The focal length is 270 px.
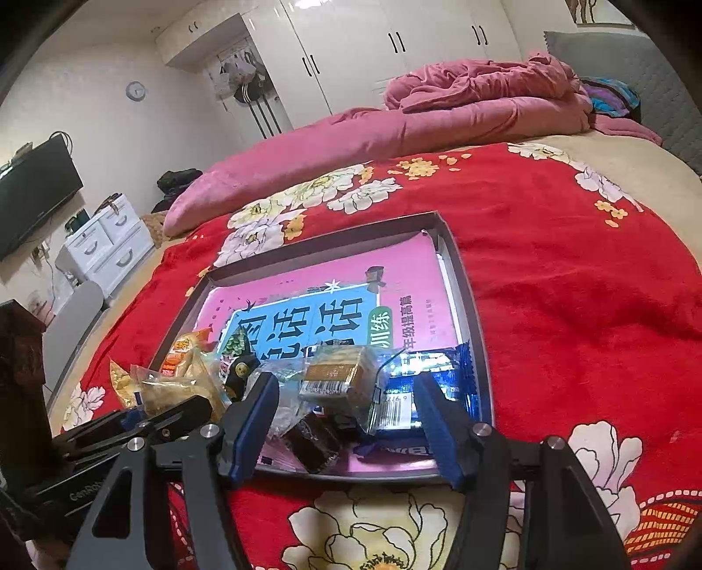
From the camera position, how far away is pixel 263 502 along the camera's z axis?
0.440 ft

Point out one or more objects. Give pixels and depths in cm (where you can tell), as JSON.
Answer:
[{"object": "dark wrapped cake", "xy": [314, 443], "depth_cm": 12.7}, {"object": "blue packet", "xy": [455, 365], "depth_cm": 13.6}, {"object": "clear-wrapped biscuit pack", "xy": [338, 379]}]

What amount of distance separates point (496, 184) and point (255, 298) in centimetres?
32.3

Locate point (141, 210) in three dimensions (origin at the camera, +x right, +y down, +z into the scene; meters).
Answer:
(-1.641, -0.770, 1.574)

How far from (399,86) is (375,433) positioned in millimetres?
981

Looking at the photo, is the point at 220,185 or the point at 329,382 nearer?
the point at 329,382

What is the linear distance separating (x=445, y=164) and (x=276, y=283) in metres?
0.33

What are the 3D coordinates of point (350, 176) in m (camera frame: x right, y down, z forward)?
(0.005, -0.229, 0.436)

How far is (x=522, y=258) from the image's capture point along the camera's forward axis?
189 mm

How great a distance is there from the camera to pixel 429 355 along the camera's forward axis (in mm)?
147

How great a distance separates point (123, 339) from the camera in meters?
0.35

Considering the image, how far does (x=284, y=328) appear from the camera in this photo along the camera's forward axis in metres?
0.24

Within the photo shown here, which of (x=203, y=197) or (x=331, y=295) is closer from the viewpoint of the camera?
(x=331, y=295)

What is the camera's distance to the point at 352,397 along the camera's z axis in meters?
0.12

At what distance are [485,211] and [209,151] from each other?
3.10 meters

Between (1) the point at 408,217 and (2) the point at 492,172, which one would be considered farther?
(2) the point at 492,172

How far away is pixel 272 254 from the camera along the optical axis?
0.31m

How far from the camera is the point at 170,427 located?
0.12 m
